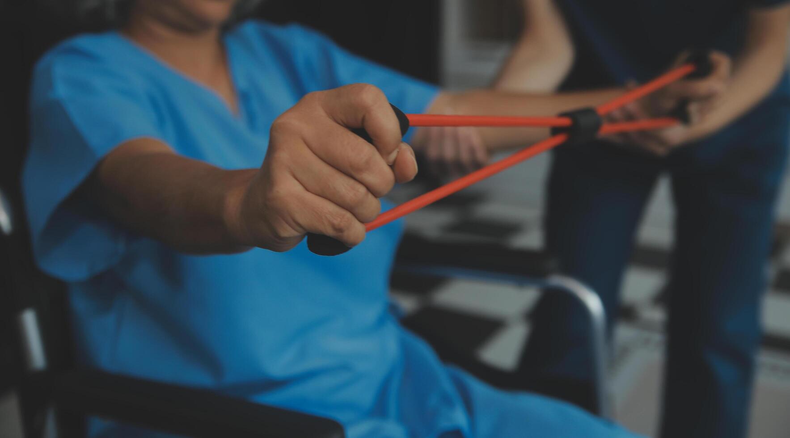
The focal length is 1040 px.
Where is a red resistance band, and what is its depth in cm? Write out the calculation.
Pixel: (560, 134)
Endpoints: (307, 235), (708, 71)
Span in the image = sqrt((708 - 307)**2 + (235 - 71)**2) = 433 px
Physical span ~ 38.4 cm
Distance from the camera = focal length * physical span / span in the image = 1040 * 38.4 / 433 = 92.2 cm
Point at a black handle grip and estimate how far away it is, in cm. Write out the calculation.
Pixel: (332, 242)
Endpoints: (320, 255), (397, 108)
Span in the image = sqrt((397 - 320)**2 + (255 - 108)**2) = 166 px
Physical span ~ 12.5 cm
Distance from the camera = focal length * physical span / span in the image = 1040 * 12.5 / 166 = 78.3 cm
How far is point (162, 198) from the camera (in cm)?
94.8
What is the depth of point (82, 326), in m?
1.165
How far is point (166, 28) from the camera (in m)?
1.184
